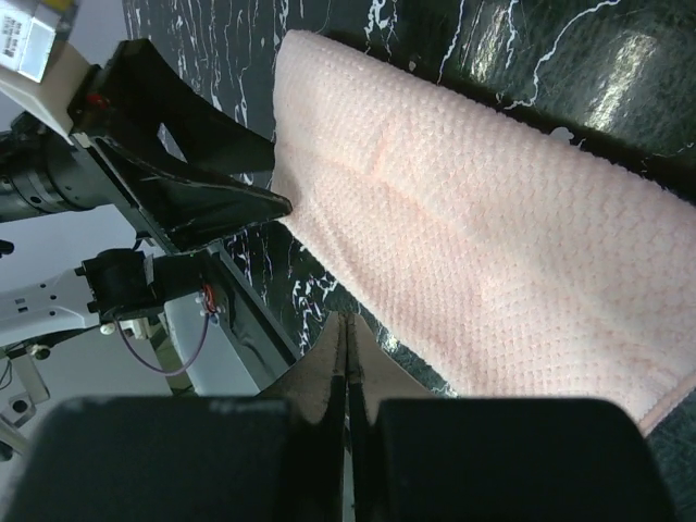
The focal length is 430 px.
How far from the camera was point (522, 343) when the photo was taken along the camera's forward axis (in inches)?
7.29

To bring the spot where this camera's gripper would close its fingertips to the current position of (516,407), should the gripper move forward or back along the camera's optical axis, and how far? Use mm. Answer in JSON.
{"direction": "back", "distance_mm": 116}

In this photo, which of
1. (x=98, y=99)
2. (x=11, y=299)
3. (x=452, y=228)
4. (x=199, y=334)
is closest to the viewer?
(x=452, y=228)

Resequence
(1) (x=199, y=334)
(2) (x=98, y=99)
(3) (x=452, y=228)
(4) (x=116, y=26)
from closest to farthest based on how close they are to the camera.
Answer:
1. (3) (x=452, y=228)
2. (2) (x=98, y=99)
3. (4) (x=116, y=26)
4. (1) (x=199, y=334)

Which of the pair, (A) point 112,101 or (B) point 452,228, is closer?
(B) point 452,228

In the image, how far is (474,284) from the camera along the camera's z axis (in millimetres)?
196

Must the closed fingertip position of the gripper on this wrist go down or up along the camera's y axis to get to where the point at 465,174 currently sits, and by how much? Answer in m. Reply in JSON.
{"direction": "up", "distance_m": 0.055}

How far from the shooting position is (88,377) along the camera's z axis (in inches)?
96.02

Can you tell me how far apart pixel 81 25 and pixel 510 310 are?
2.347ft

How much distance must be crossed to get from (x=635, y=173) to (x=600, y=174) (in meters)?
0.013

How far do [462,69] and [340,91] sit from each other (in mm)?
63

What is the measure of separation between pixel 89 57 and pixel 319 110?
1.930 feet

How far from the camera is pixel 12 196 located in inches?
10.36

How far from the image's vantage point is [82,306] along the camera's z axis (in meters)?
0.486

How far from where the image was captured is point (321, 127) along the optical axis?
24.1 centimetres

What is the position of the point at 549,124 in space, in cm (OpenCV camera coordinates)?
(7.5, -5.3, 16.0)

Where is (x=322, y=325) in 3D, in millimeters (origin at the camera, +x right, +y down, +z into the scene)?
(-26, 51, 365)

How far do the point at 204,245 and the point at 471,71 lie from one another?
195 mm

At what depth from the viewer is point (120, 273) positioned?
0.517 meters

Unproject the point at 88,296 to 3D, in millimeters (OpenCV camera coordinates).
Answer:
(-308, 36, 492)

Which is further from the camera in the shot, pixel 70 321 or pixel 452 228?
pixel 70 321

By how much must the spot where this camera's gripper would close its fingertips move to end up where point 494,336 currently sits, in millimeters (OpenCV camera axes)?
(67, 13, 45)

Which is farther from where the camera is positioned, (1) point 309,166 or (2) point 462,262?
(1) point 309,166

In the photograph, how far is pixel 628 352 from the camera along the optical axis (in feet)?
0.505

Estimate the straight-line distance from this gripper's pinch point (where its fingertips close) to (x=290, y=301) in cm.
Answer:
26.2

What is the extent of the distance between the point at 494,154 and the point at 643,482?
14.3 centimetres

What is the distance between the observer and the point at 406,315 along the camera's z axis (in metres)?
0.229
